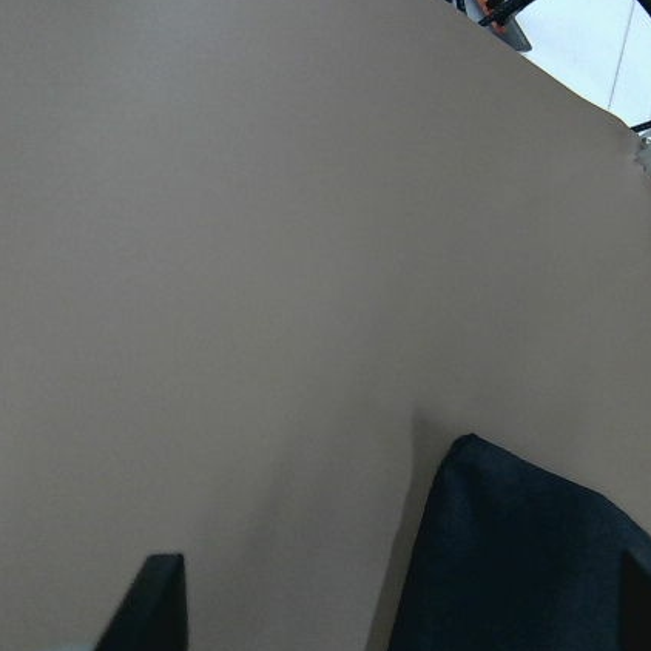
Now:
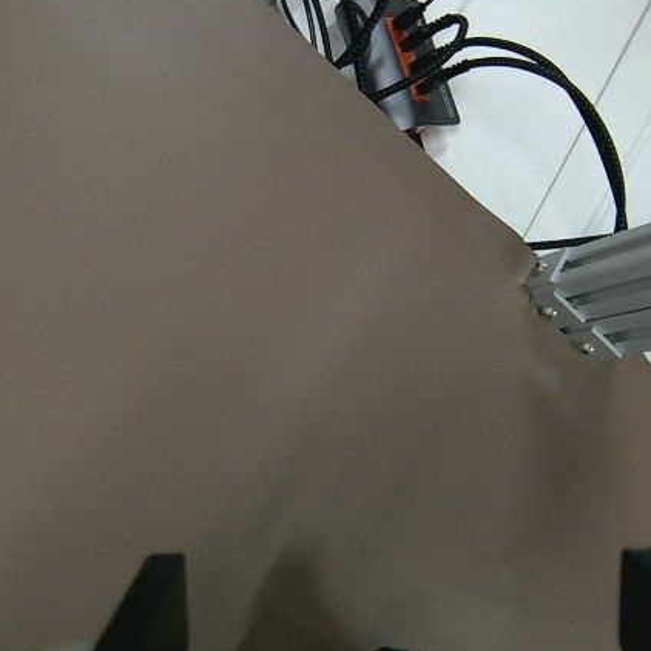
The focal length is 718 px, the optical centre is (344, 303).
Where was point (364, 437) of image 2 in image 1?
[546, 297]
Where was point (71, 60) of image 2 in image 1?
[259, 25]
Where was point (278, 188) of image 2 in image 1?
[432, 107]
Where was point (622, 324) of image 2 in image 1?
out of view
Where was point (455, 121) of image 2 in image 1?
[528, 47]
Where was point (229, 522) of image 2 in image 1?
[467, 373]
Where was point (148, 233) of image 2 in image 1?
[349, 154]
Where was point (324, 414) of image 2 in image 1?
[512, 282]
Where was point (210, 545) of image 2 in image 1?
[459, 392]
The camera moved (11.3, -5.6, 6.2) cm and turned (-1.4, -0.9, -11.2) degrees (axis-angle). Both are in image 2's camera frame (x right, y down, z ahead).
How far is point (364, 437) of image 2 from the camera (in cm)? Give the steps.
Match in image 1: (546, 297)
Lens distortion: small
Corrected for the turn = (546, 297) rotated by (1.4, 0.9, 11.2) degrees = (557, 320)
Shift in x = 557 - 364 = 193 px
Pixels from centre = 557 - 344 = 213 px
Depth = (focal length × move right - pixels from centre × move ahead) / shift = (718 × 11.3 - 213 × 6.2) / 193 = (8113.4 - 1320.6) / 193 = 6792.8 / 193 = 35.2 cm
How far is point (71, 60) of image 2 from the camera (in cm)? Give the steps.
Match in image 1: (259, 25)
Lens distortion: small
Corrected for the turn = (259, 25) rotated by (1.4, 0.9, 11.2) degrees = (327, -5)
Shift in x = 327 - 71 = 256 px
Pixels from centre = 327 - 344 = -17 px
Depth = (focal length × move right - pixels from centre × move ahead) / shift = (718 × 11.3 - (-17) × 6.2) / 256 = (8113.4 - (-105.4)) / 256 = 8218.8 / 256 = 32.1 cm
